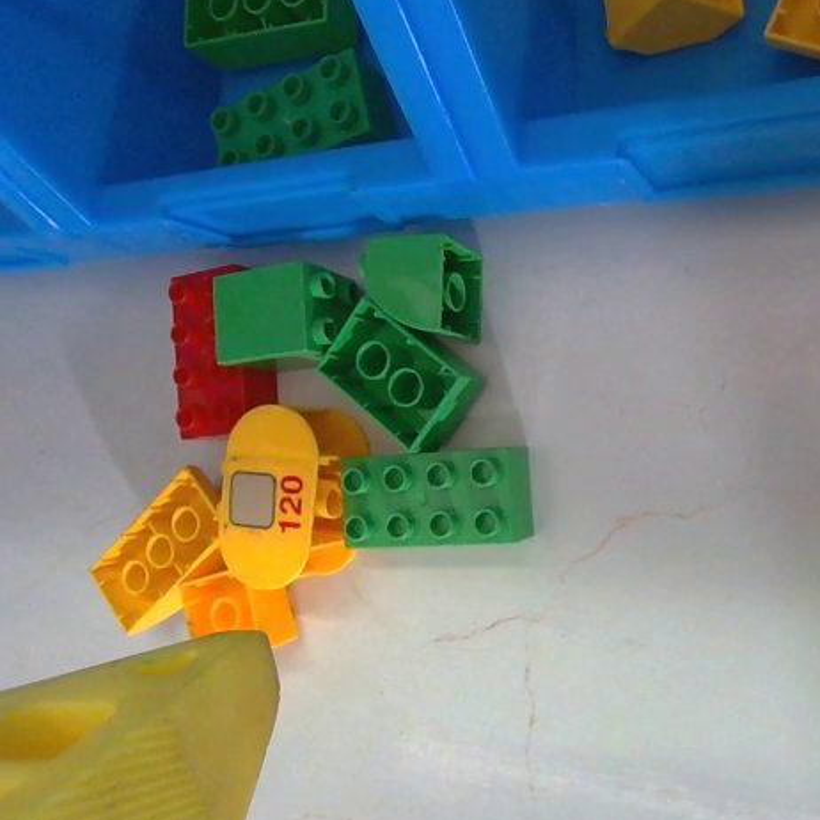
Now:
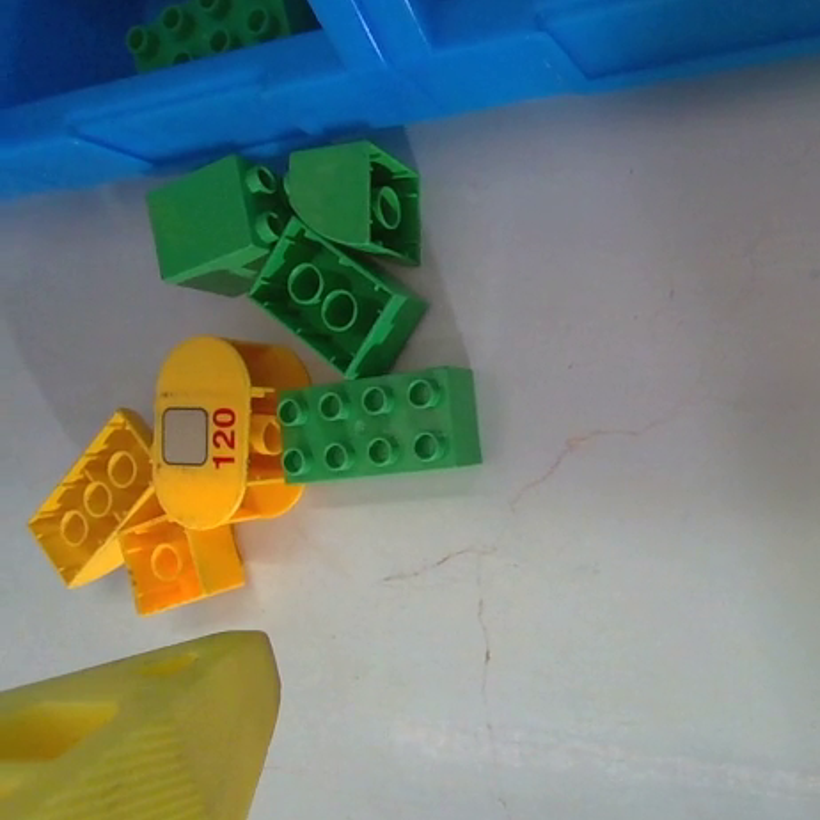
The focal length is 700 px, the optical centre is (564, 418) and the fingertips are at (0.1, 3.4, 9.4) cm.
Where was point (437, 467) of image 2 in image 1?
[495, 542]
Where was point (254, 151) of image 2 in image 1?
[332, 233]
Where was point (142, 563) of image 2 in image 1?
[201, 615]
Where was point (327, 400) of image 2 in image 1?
[391, 472]
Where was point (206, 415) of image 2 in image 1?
[274, 481]
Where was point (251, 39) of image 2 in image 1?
[332, 128]
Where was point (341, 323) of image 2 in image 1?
[407, 400]
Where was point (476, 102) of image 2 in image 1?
[548, 205]
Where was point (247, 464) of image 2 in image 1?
[312, 529]
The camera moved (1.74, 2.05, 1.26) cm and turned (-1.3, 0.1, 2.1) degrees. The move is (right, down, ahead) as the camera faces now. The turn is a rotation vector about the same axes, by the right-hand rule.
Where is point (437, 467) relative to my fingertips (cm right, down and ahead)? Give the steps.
Match in image 1: (495, 542)
Lens distortion: small
Without the rotation = (495, 542) rotated by (1.3, -0.1, -2.1) degrees = (498, 528)
Shift in x = 498 − 437 = 61 px
Pixels from centre = 498 − 564 = -66 px
Depth = (focal length × move right − pixels from centre × move ahead) / shift = (700 × 1.74 − (-66) × 1.26) / 61 = (1218 − (-83.16)) / 61 = 1301.16 / 61 = 21.3 cm
Right of the camera = (x − centre x) × depth / focal length = (437 − 564) × 21.3 / 700 = -3.9 cm
Down from the camera = (y − centre y) × depth / focal length = (467 − 418) × 21.3 / 700 = 1.5 cm
From the fingertips = (right, down, depth) − fingertips = (-3.9, 1.5, 21.3) − (0.1, 3.4, 9.4) = (-4.0, -1.9, 11.9) cm
Between the fingers? no
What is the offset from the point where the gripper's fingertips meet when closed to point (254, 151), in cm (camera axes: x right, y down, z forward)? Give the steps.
Match in image 1: (332, 233)
Lens distortion: small
Without the rotation = (332, 233) rotated by (1.3, -0.1, -2.1) degrees = (322, 225)
Shift in y = 225 − 151 = 74 px
Pixels from centre = 225 − 418 = -193 px
Depth = (focal length × move down − pixels from centre × move ahead) / shift = (700 × 2.05 − (-193) × 1.26) / 74 = (1435 − (-243.18)) / 74 = 1678.18 / 74 = 22.7 cm
Right of the camera = (x − centre x) × depth / focal length = (254 − 564) × 22.7 / 700 = -10.1 cm
Down from the camera = (y − centre y) × depth / focal length = (151 − 418) × 22.7 / 700 = -8.7 cm
From the fingertips = (right, down, depth) − fingertips = (-10.1, -8.7, 22.7) − (0.1, 3.4, 9.4) = (-10.2, -12.1, 13.3) cm
Between the fingers? no
